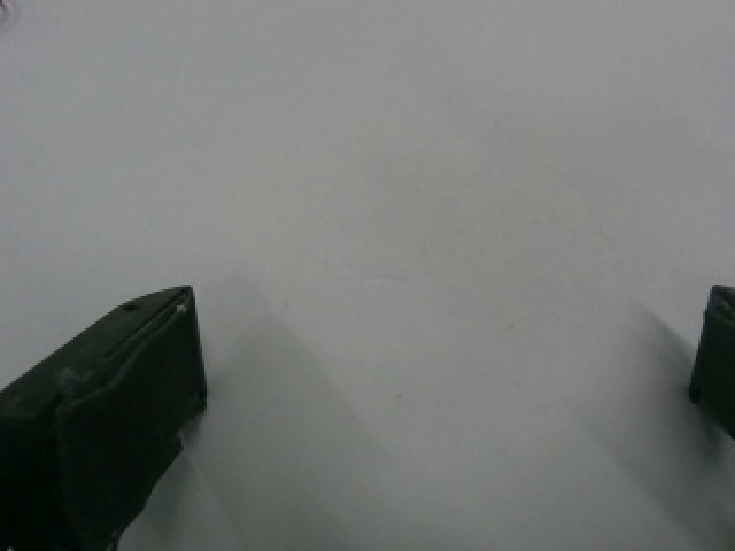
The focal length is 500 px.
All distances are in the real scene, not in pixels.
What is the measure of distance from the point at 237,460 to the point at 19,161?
9.3 cm

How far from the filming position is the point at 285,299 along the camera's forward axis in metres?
0.107

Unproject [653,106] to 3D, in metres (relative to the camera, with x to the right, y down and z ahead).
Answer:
(0.074, -0.044, 0.123)

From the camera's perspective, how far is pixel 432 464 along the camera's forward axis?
0.297 feet

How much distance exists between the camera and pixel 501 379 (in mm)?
96

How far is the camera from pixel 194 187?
0.397 ft

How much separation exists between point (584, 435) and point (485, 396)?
19mm

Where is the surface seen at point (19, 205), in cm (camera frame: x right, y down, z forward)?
(-8.1, -1.6, 12.2)

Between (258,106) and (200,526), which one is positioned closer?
(200,526)

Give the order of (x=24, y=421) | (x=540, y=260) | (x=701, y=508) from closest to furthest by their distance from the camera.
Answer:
(x=24, y=421) → (x=701, y=508) → (x=540, y=260)

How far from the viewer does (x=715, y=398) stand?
7.5 cm

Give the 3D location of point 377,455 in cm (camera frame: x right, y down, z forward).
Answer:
(0.2, 3.3, 9.2)

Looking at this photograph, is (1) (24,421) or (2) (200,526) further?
(2) (200,526)

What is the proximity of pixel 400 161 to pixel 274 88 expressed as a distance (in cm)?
4.1

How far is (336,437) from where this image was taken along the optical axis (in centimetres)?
9.4

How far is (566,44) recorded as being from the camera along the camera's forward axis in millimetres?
134

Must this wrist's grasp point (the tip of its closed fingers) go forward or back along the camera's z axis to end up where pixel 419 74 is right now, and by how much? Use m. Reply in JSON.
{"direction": "forward", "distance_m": 0.021}

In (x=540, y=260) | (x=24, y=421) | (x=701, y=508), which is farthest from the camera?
(x=540, y=260)

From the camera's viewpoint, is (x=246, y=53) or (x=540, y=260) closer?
(x=540, y=260)

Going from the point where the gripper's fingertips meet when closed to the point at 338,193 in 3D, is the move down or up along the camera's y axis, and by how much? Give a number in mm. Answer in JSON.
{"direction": "up", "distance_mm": 25}

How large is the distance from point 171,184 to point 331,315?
5.2cm

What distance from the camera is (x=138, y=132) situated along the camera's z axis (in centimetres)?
13.0

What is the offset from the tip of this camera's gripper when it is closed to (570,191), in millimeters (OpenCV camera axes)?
(30, -26, 2)

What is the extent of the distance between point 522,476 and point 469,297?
0.036 meters

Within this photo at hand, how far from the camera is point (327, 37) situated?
0.462ft

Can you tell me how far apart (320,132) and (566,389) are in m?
0.083

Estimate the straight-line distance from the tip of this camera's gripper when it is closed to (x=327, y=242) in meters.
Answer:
0.029
